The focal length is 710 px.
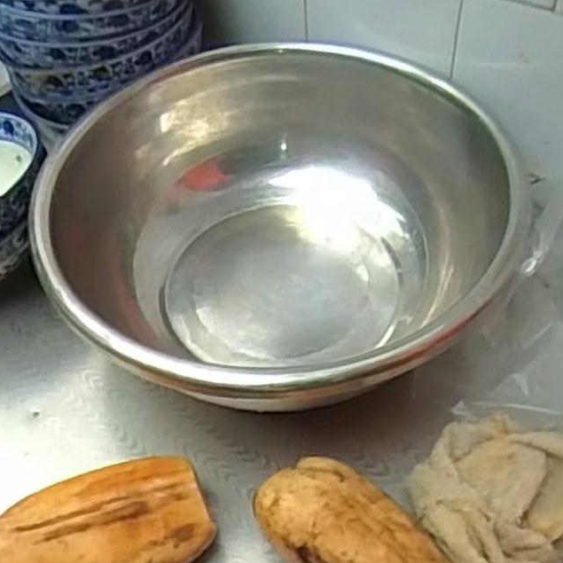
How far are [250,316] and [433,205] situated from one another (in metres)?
0.193

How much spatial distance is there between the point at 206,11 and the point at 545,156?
364 millimetres

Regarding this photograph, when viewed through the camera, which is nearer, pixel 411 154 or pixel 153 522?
pixel 153 522

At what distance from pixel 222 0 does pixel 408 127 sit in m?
0.235

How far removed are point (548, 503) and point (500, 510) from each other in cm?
3.2

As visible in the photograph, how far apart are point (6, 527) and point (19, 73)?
416 mm

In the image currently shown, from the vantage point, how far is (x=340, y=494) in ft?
1.487

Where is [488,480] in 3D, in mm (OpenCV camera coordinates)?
(135, 130, 470)

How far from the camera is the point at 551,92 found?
58.7cm

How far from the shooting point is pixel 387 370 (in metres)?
0.435

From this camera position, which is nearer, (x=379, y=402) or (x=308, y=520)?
(x=308, y=520)

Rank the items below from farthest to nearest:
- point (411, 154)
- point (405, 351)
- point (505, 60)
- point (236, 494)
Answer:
point (411, 154) → point (505, 60) → point (236, 494) → point (405, 351)

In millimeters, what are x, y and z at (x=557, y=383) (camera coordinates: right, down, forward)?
(212, 79, 559)

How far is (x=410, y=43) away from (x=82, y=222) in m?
0.323

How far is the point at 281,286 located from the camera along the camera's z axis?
0.641 metres

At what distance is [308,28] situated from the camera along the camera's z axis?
692mm

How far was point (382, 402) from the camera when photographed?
0.563 metres

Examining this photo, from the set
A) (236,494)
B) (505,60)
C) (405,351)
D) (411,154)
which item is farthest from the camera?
(411,154)

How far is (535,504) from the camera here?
0.469m

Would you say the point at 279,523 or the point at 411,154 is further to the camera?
the point at 411,154

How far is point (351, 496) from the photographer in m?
0.453

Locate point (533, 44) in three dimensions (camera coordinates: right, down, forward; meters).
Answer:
(0.195, -0.183, 0.565)

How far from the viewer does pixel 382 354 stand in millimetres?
440
